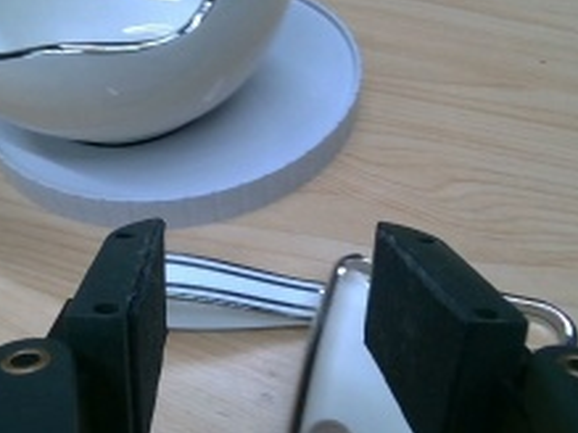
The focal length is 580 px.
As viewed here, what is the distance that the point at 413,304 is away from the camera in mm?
91

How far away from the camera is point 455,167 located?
23.4 centimetres

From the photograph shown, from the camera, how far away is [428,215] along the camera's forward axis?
0.712 feet

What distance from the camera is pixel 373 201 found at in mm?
220

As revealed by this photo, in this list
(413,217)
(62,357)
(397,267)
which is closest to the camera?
(62,357)

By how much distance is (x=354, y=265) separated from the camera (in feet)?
0.570

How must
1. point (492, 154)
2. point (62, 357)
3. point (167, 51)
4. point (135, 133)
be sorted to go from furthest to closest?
point (492, 154) → point (135, 133) → point (167, 51) → point (62, 357)

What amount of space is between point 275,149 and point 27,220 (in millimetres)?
98

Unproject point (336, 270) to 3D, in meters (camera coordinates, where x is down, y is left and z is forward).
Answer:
(0.016, -0.014, 0.173)

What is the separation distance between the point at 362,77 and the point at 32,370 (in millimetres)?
232

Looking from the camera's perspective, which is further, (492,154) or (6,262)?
(492,154)

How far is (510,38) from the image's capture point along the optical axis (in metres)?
0.295

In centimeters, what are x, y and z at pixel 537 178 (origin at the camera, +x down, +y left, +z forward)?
(-1.4, -9.3, 23.1)

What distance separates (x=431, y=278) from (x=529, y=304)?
119 mm

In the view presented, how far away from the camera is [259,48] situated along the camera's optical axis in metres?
0.194

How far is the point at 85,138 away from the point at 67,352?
0.139m

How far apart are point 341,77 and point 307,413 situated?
15.0cm

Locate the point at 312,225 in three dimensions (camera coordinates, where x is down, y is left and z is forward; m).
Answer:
(0.004, -0.008, 0.211)

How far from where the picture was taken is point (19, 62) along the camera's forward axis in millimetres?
159

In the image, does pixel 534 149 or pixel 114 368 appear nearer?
pixel 114 368

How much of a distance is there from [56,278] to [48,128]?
5.2 cm

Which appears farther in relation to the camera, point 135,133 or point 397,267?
point 135,133

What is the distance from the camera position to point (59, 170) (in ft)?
0.687
